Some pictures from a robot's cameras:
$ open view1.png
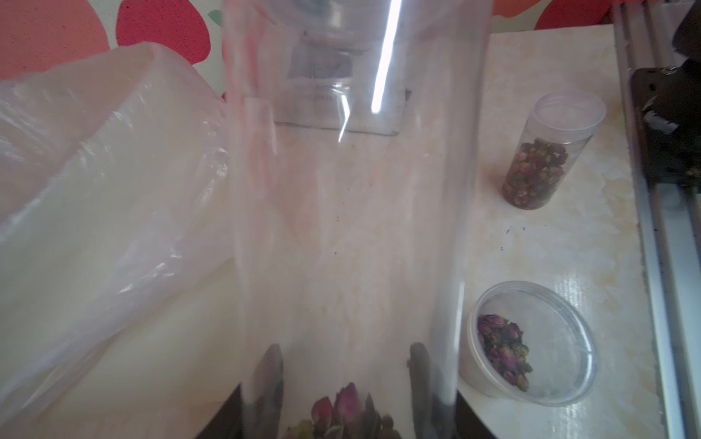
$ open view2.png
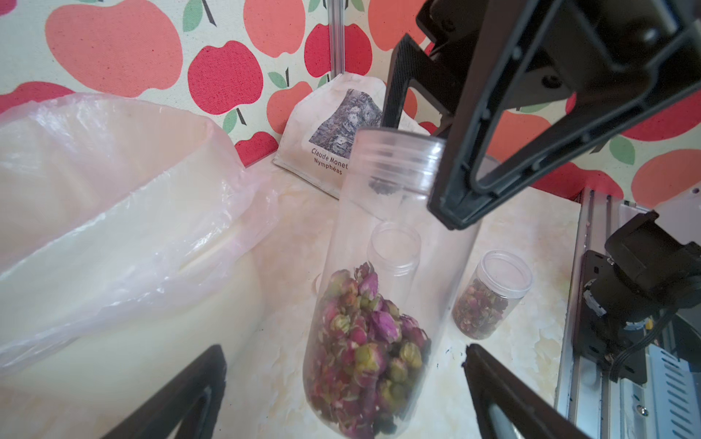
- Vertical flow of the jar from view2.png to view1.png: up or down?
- up
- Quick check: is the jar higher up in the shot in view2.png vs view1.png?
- no
